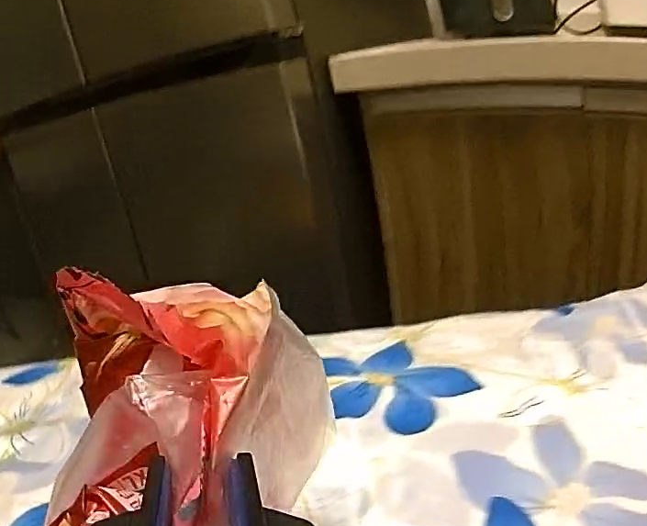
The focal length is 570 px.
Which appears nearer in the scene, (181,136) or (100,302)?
(100,302)

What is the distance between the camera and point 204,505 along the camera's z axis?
11.7 centimetres

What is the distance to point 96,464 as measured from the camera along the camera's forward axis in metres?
0.12

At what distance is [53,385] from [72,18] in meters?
0.67

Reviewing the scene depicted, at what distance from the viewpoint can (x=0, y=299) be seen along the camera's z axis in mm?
1122

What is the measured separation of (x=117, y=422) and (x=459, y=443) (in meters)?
0.17

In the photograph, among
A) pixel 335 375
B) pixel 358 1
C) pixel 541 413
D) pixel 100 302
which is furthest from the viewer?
pixel 358 1

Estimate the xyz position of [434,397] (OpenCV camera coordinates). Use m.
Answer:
(0.060, 0.068, 0.282)

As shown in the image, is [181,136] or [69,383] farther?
[181,136]

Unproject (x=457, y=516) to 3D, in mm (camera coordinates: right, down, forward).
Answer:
(57, 96, 199)

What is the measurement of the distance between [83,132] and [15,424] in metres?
0.69

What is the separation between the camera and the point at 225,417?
0.13 metres

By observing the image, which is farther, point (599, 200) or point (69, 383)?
point (599, 200)

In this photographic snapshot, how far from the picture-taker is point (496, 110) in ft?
2.28

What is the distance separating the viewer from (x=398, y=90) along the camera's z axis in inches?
29.29

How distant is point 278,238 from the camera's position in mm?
782

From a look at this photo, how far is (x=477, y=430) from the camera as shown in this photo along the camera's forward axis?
9.89 inches

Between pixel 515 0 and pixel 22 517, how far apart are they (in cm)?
98.5

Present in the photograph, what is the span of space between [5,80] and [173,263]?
50.2 cm

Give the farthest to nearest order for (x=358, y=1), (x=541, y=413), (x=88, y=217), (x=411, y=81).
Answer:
(x=88, y=217) > (x=358, y=1) > (x=411, y=81) > (x=541, y=413)

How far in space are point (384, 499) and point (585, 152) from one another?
598 mm

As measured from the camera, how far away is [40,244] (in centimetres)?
107.5

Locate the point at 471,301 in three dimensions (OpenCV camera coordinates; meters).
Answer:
(0.225, 0.053, 0.826)
